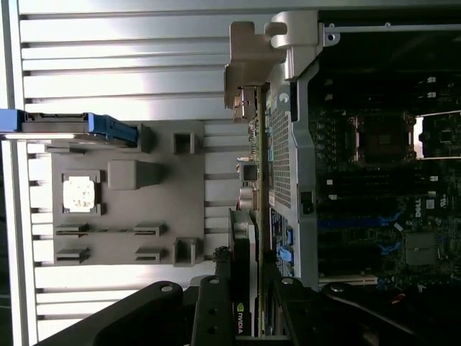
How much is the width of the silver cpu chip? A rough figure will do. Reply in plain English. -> My estimate is 0.04m.
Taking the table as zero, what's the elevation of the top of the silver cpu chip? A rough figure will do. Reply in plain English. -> Its top is 0.02m up.
